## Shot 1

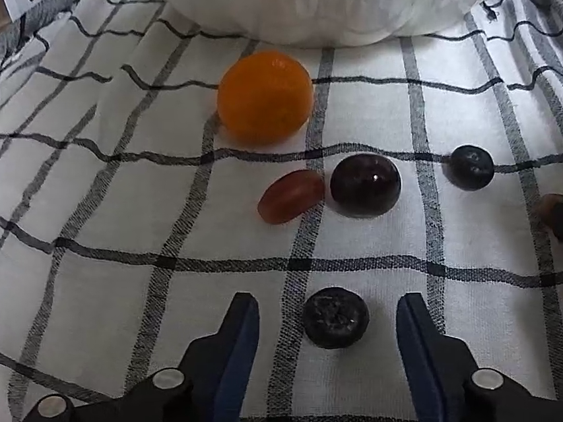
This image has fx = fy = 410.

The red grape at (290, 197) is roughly 0.017 m across.
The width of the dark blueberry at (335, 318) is 0.023 m.
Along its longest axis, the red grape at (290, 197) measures 0.030 m.
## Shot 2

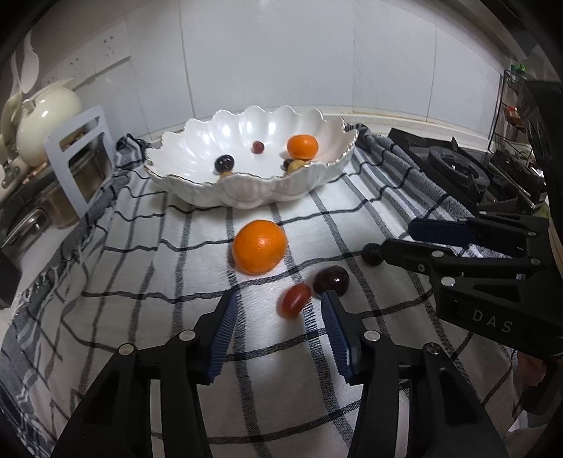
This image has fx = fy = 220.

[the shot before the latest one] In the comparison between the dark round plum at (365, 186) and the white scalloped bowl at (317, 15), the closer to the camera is the dark round plum.
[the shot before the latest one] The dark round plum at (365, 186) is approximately 0.029 m in width.
